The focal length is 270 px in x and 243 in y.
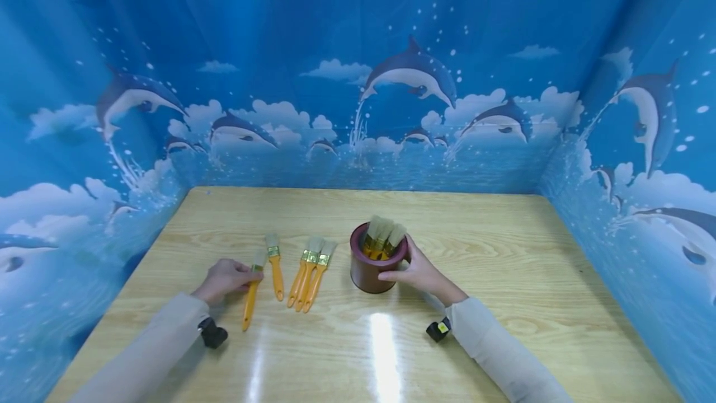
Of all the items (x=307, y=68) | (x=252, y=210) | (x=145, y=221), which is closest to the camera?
(x=307, y=68)

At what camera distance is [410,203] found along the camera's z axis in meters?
0.727

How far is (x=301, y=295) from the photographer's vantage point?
1.736 ft

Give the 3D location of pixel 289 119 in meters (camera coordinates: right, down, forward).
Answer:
(-0.155, -0.205, 0.592)

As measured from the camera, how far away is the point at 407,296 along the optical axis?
1.772ft

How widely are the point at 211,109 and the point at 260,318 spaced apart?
0.488 metres

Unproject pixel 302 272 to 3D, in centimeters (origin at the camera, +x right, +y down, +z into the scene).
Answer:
(-11.9, 16.5, 56.2)

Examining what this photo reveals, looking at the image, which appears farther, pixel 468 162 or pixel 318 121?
pixel 468 162

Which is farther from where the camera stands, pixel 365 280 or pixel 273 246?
pixel 273 246

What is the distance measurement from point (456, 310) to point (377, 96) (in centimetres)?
45.7

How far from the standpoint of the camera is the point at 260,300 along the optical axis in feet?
1.726

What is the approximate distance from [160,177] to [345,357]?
23.26 inches

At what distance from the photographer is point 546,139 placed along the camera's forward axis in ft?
2.010

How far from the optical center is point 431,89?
530 millimetres

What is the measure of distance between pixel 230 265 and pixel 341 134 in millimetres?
385

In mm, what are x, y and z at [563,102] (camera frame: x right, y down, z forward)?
(423, -228, 546)

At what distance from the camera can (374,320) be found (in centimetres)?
50.3

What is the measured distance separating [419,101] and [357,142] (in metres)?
0.169

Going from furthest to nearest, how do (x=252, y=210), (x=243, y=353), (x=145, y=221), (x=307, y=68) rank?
(x=252, y=210), (x=145, y=221), (x=307, y=68), (x=243, y=353)

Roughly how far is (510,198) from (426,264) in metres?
0.422

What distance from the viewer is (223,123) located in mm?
591

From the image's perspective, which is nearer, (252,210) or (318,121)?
(318,121)

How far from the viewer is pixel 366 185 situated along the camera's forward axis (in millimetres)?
731
